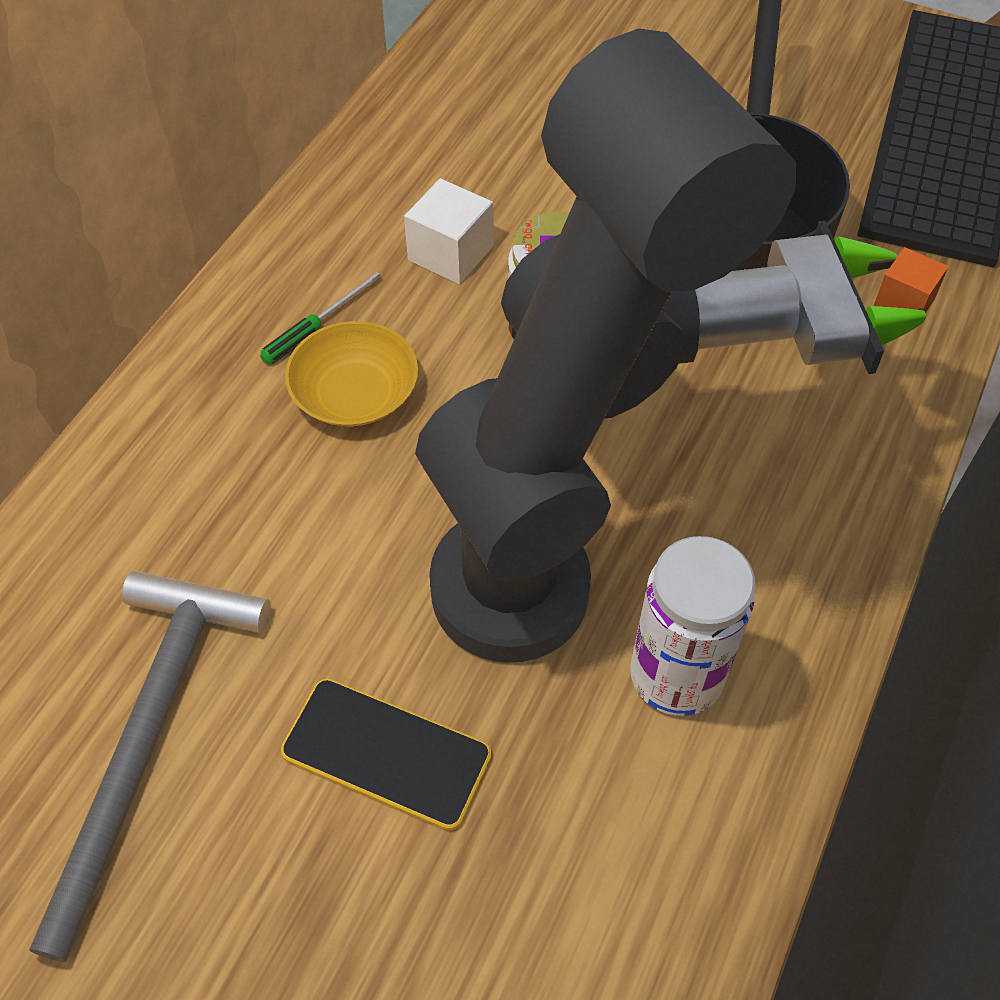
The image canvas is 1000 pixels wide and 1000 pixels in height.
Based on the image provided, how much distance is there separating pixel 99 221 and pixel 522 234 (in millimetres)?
564

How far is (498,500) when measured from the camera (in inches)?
29.99

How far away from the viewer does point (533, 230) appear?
102.4 centimetres

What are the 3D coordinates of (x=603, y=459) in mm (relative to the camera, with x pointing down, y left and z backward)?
(-34, -88, -1021)

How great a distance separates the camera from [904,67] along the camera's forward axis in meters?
1.282

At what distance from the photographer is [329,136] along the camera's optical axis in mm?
1243

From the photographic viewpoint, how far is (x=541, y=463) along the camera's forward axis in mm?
755

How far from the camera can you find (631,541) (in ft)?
3.204

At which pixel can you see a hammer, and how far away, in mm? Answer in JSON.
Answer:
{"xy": [139, 738], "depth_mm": 858}

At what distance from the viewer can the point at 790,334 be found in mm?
881

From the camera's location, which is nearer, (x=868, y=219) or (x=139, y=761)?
(x=139, y=761)

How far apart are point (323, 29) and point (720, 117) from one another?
3.816 feet

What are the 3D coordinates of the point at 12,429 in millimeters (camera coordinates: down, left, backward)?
(-78, 539, -1332)

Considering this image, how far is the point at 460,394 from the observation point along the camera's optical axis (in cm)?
79.8

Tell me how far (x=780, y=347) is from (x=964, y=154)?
0.317m

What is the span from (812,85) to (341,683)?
83.0 cm

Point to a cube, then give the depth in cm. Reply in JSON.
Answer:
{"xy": [449, 230], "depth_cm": 108.6}

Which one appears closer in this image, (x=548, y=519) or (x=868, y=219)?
(x=548, y=519)
